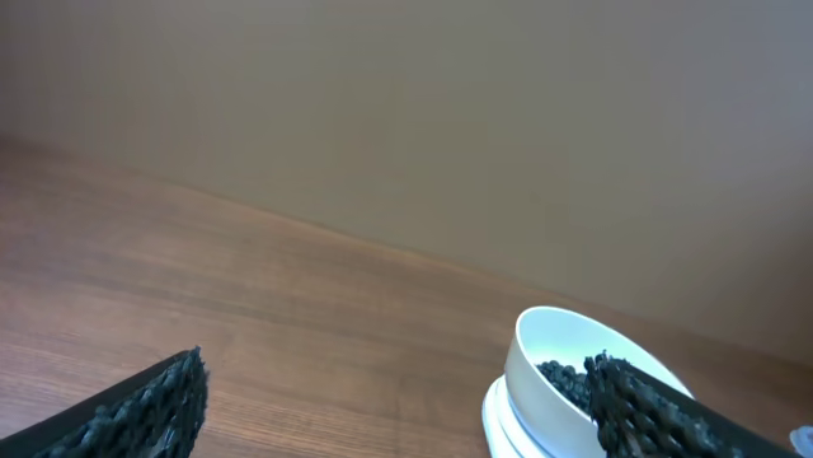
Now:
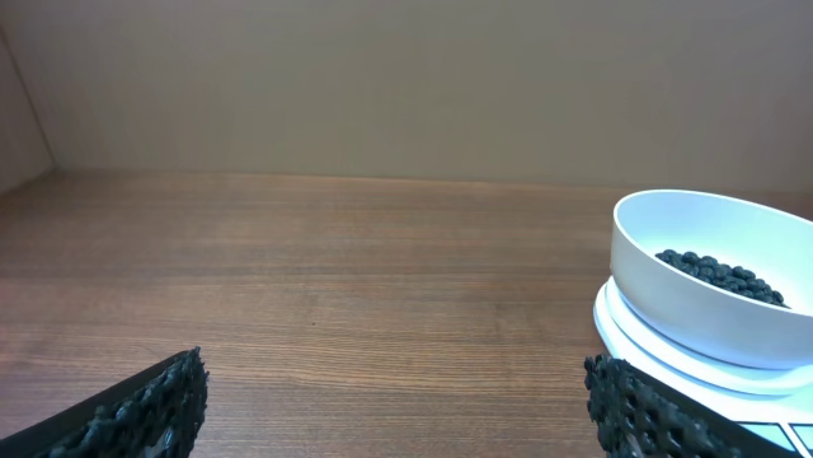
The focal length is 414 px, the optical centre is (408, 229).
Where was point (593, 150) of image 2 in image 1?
[514, 251]
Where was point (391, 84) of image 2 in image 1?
[353, 147]
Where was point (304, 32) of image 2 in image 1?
[285, 78]
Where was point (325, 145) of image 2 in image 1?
[275, 183]
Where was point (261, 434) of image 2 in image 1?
out of view
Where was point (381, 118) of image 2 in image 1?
[335, 174]
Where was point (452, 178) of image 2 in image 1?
[387, 244]
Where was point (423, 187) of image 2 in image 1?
[358, 247]
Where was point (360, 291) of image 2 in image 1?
[276, 341]
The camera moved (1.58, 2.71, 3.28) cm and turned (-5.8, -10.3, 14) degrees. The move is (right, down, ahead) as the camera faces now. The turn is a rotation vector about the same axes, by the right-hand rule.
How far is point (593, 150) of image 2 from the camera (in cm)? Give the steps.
Match in image 1: (514, 251)
Lens distortion: small
With the camera's turn undone = (514, 251) rotated by (5.8, 10.3, -14) degrees = (595, 172)
Disparity in y = 172 − 150 = 22 px
Pixels from centre = 172 − 229 = -57 px
Depth = (focal length × move down − pixels from centre × move ahead) ÷ disparity = (414 × 2.71 − (-57) × 3.28) ÷ 22 = (1121.94 − (-186.96)) ÷ 22 = 1308.9 ÷ 22 = 59.5 cm
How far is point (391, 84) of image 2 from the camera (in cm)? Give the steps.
Match in image 1: (353, 147)
Lens distortion: small
With the camera's turn undone = (353, 147) rotated by (5.8, 10.3, -14) degrees = (403, 111)
Disparity in y = 111 − 84 = 27 px
Pixels from centre = 111 − 229 = -118 px
Depth = (focal length × move down − pixels from centre × move ahead) ÷ disparity = (414 × 2.71 − (-118) × 3.28) ÷ 27 = (1121.94 − (-387.04)) ÷ 27 = 1508.98 ÷ 27 = 55.9 cm
